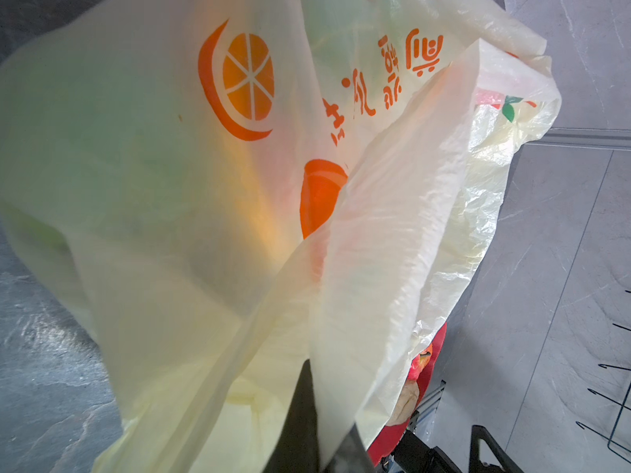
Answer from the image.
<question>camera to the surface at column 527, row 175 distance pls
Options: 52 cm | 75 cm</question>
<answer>75 cm</answer>
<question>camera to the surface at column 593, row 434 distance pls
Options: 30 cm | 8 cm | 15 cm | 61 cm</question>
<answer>61 cm</answer>
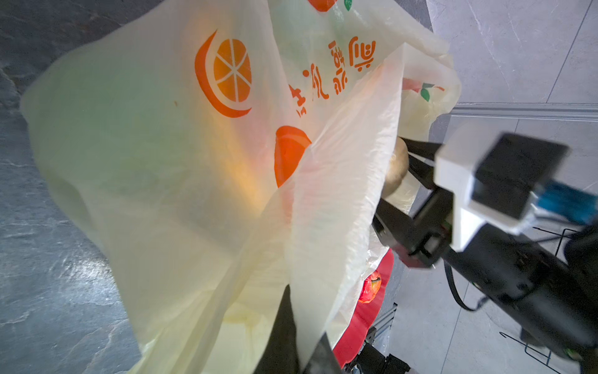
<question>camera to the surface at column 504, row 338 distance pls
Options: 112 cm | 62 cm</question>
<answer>62 cm</answer>
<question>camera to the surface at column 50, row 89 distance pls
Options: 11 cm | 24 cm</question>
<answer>11 cm</answer>
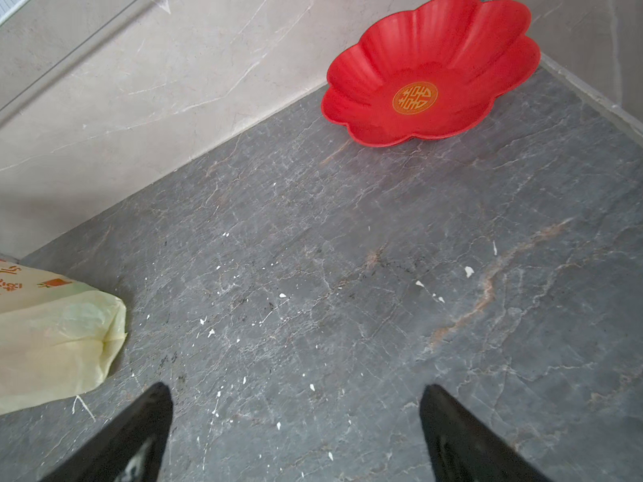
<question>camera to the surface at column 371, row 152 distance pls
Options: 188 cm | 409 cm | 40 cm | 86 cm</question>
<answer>40 cm</answer>
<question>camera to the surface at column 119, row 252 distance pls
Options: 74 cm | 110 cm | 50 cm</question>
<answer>50 cm</answer>
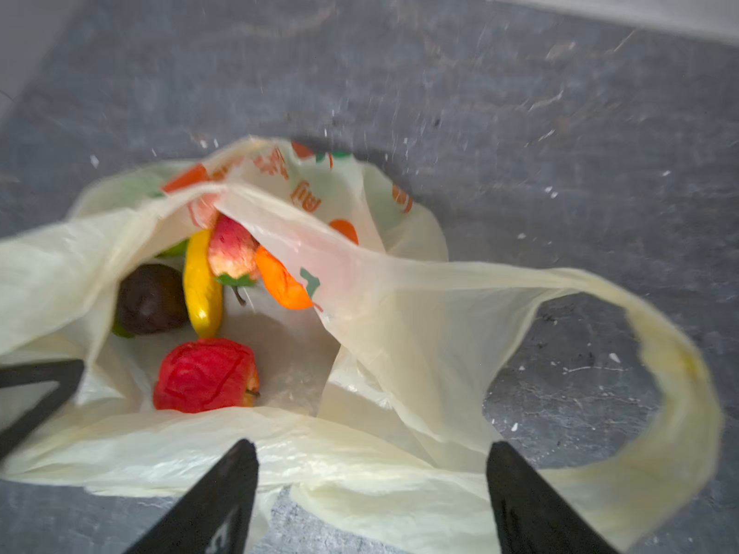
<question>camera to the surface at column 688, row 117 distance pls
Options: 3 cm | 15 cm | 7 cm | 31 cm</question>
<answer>31 cm</answer>
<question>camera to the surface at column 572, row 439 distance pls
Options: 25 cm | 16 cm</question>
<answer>25 cm</answer>
